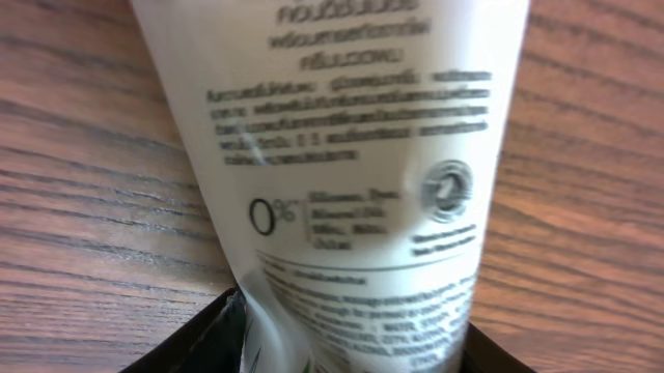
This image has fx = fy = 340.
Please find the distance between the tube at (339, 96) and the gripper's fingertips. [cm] 6.5 cm
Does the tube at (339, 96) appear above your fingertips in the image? yes
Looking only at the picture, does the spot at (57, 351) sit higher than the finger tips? no
